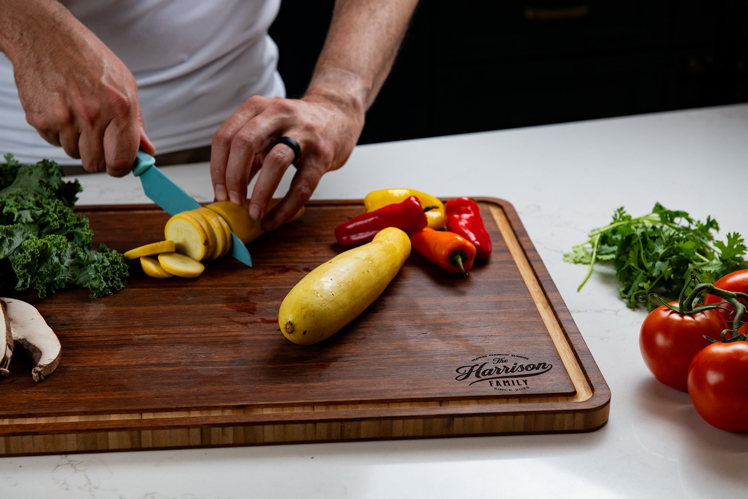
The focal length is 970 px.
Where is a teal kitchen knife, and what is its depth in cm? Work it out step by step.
Location: (176, 197)
Opposite edges: (134, 163), (251, 263)
Size in the image = sqrt((251 - 134)^2 + (263 - 163)^2) = 154 px
Physical size: about 17.1 cm
Depth = focal length * physical size / size in the image = 970 * 17.1 / 154 = 107.7 cm
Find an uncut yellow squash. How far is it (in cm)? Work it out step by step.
Location: (343, 288)
Opposite edges: (284, 334), (407, 236)
Size in the image = sqrt((407 - 284)^2 + (334 - 236)^2) = 157 px
Physical size: about 15.1 cm
Depth = focal length * physical size / size in the image = 970 * 15.1 / 157 = 93.3 cm
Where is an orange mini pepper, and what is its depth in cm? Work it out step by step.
Location: (445, 249)
Opposite edges: (411, 234), (472, 262)
Size in the image = sqrt((472 - 411)^2 + (262 - 234)^2) = 67 px
Physical size: about 7.2 cm
Depth = focal length * physical size / size in the image = 970 * 7.2 / 67 = 104.2 cm
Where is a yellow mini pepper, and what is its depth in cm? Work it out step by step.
Location: (402, 196)
Opposite edges: (367, 194), (443, 212)
Size in the image = sqrt((443 - 367)^2 + (212 - 194)^2) = 78 px
Physical size: about 9.3 cm
Depth = focal length * physical size / size in the image = 970 * 9.3 / 78 = 115.7 cm
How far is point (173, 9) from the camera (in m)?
1.244
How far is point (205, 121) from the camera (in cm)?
133.5
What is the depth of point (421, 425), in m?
0.834
